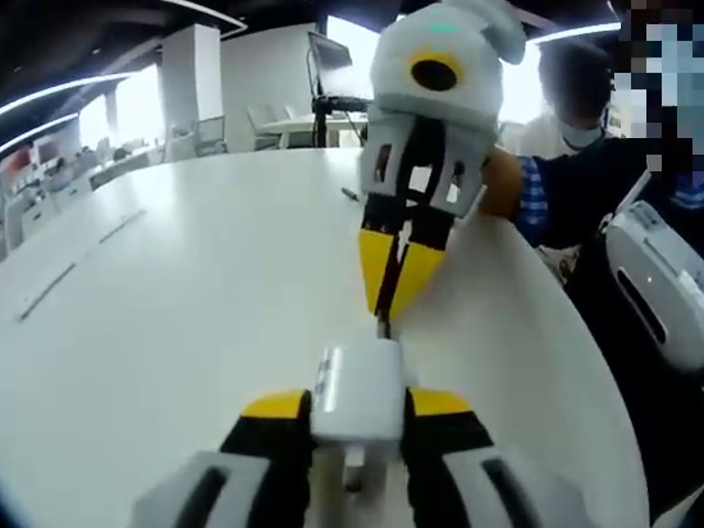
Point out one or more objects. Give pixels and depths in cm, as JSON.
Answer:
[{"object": "black Type-C plug", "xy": [383, 324], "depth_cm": 15.6}, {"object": "white charger adapter", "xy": [357, 391], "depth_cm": 8.9}, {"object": "white table", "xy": [165, 343], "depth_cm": 14.4}]

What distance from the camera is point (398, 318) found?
0.558 feet

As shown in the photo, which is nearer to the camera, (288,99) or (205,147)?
(205,147)

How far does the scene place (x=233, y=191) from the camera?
40.2cm

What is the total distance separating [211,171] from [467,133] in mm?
584

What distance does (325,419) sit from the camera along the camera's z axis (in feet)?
0.262

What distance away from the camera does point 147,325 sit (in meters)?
0.155

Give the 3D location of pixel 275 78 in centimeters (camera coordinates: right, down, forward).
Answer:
(-127.0, -310.7, 361.3)

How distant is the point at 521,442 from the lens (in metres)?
0.091

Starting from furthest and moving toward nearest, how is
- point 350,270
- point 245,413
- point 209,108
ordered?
point 209,108 > point 350,270 > point 245,413

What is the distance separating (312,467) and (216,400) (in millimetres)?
61

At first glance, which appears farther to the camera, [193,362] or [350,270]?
[350,270]

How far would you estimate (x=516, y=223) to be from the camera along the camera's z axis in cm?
31.5

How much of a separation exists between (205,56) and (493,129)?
15.913ft

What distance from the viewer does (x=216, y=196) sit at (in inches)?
15.29

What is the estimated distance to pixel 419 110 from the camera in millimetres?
138

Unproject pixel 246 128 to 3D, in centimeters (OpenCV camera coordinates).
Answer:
(-180.2, -232.1, 395.1)

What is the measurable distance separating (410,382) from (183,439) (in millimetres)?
122
